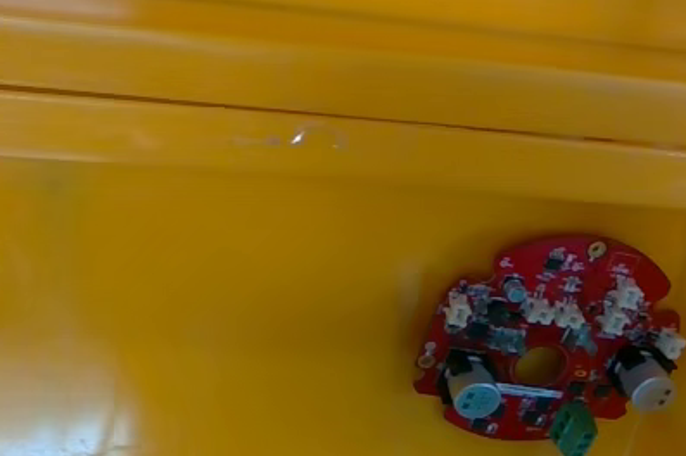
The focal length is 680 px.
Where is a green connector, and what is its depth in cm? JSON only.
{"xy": [574, 430], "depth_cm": 24.9}
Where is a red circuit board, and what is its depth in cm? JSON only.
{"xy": [584, 273], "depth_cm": 23.0}
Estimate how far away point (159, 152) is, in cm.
15.2
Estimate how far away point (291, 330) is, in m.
0.241
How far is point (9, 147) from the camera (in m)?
0.149
